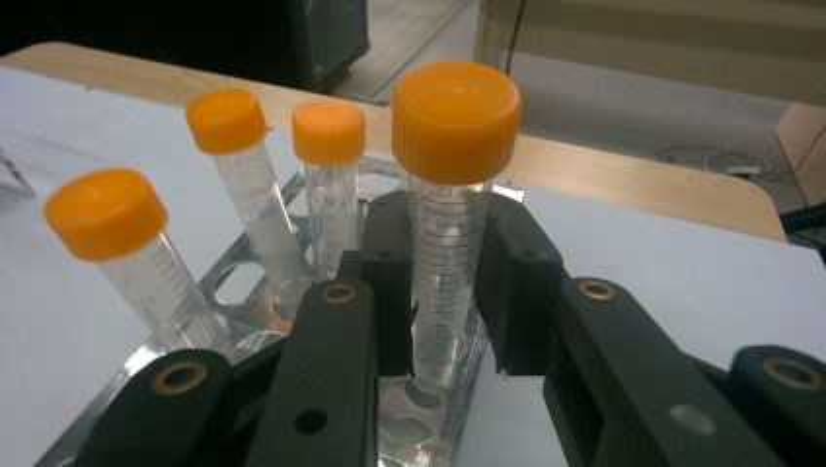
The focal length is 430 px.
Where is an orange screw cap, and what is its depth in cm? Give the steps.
Location: (225, 115)
Edges: (193, 132), (260, 110)
Size in pixels = sqrt((260 - 193)^2 + (132 - 110)^2) = 71 px
Real size ≈ 1.9 cm
Distance from the camera = focal length * real size / size in pixels = 430 * 1.9 / 71 = 11.5 cm
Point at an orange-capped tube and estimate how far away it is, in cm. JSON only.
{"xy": [456, 102], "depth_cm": 5.8}
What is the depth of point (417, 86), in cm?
6.1
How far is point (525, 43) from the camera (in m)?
1.334
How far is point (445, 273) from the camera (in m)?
0.085
